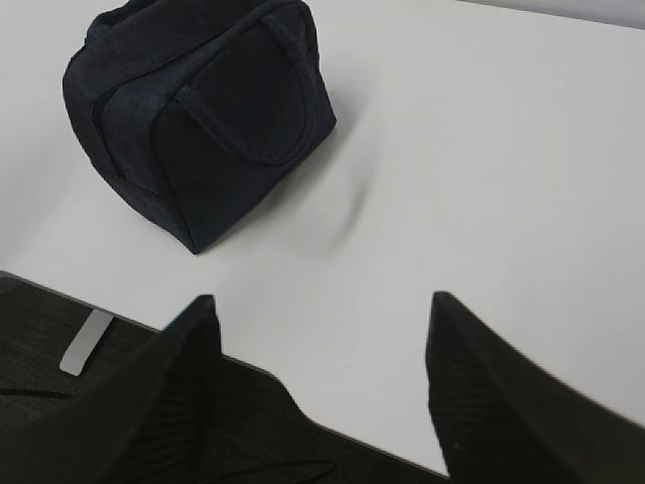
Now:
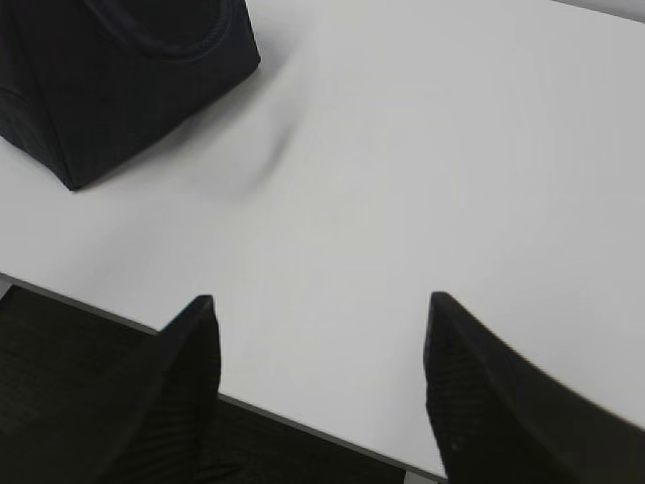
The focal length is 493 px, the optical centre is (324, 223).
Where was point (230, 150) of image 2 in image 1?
[317, 208]
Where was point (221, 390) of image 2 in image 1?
[326, 423]
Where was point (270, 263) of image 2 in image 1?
[358, 312]
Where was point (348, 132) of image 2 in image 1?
[418, 182]
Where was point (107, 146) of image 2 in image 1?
[220, 218]
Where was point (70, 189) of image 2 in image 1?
[193, 253]
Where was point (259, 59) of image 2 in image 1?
[335, 121]
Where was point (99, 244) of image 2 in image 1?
[221, 300]
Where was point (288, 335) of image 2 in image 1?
[377, 376]
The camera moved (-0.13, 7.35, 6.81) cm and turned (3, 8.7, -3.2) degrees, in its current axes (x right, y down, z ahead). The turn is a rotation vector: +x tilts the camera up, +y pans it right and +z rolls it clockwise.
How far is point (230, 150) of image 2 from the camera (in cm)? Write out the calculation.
In image 1: (317, 208)
Lens distortion: small
Corrected for the turn = (317, 208) rotated by (-3, -8.7, 3.2) degrees = (242, 231)
Disparity in y = 231 - 150 = 81 px
Pixels from centre = 231 - 223 = 8 px
Depth = (focal length · move down - pixels from centre · move ahead) / disparity = (493 · 7.35 - 8 · 6.81) / 81 = (3623.55 - 54.48) / 81 = 3569.07 / 81 = 44.1 cm
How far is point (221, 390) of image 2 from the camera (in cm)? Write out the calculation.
In image 1: (326, 423)
Lens distortion: small
Corrected for the turn = (326, 423) rotated by (-3, -8.7, 3.2) degrees = (237, 454)
Disparity in y = 454 - 390 = 64 px
Pixels from centre = 454 - 223 = 231 px
Depth = (focal length · move down - pixels from centre · move ahead) / disparity = (493 · 7.35 - 231 · 6.81) / 64 = (3623.55 - 1573.11) / 64 = 2050.44 / 64 = 32.0 cm
